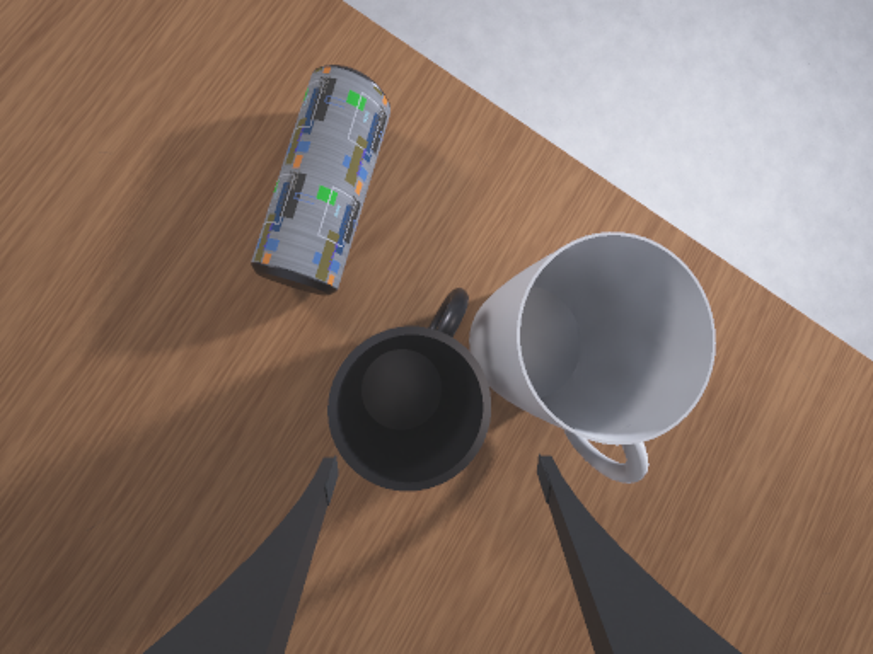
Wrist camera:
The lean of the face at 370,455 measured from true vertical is 3°.
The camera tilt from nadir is 8°.
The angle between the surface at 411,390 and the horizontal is 0°.
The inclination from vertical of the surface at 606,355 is 4°.
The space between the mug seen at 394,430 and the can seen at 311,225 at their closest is 0.043 metres.
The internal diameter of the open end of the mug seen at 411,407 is 0.069 metres.
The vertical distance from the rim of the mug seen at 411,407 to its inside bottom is 0.093 metres.
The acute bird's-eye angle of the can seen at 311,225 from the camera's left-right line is 75°.
